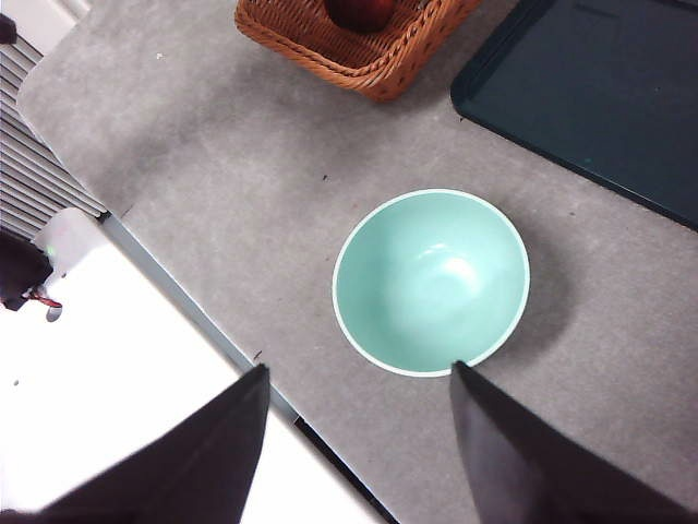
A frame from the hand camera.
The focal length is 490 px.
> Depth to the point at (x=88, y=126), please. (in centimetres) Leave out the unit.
56.7
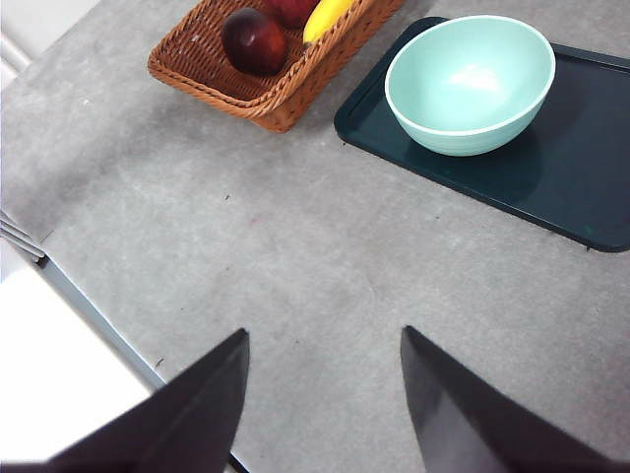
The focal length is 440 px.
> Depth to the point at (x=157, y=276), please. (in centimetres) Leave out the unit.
40.3
